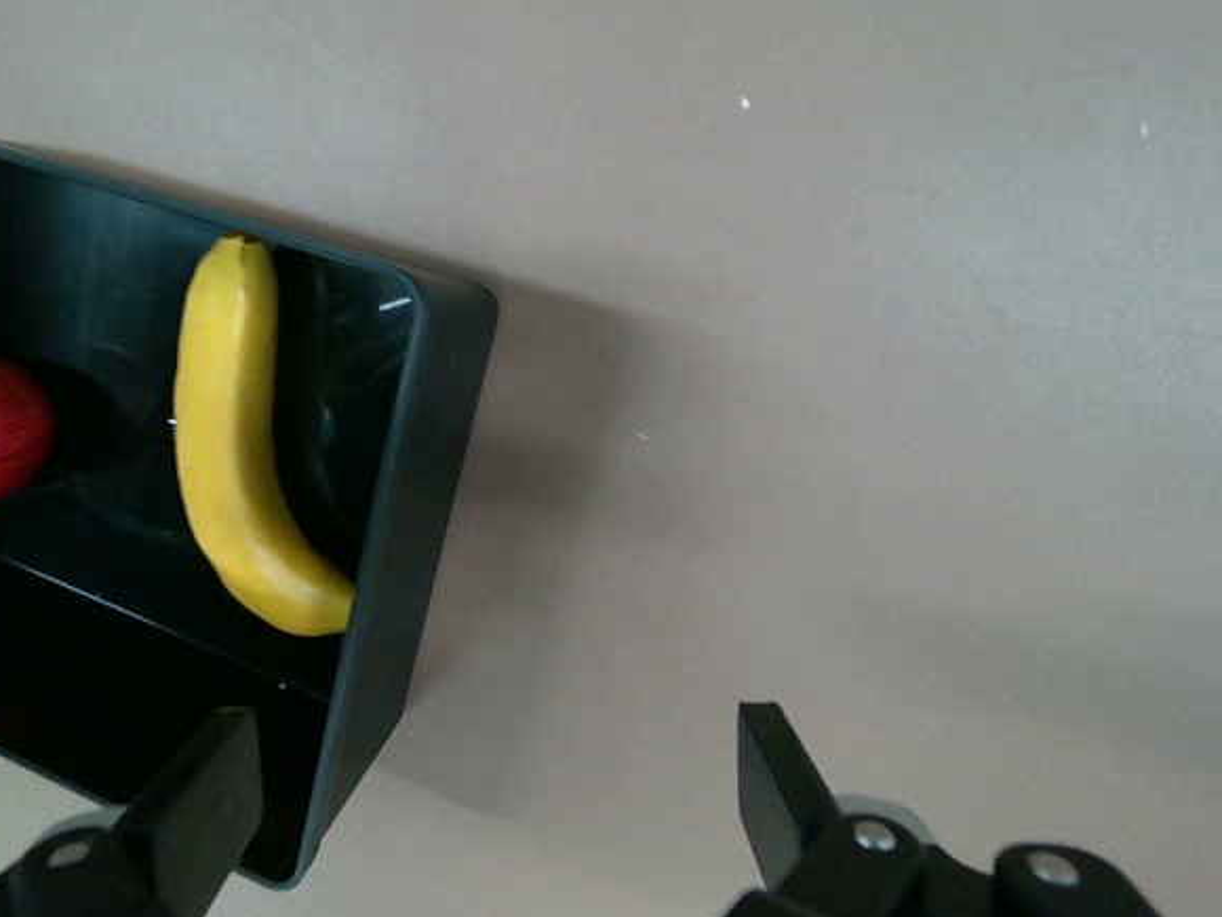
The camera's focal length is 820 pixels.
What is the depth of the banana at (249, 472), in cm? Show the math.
Real size ~ 16.7 cm
Edge pixels: (198, 263), (289, 631)
Apparent size = sqrt((289 - 198)**2 + (631 - 263)**2) = 379 px
Depth = focal length * real size / apparent size = 820 * 16.7 / 379 = 36.1 cm
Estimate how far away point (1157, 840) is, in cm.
31.3
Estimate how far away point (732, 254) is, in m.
0.32
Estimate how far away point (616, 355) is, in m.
0.34
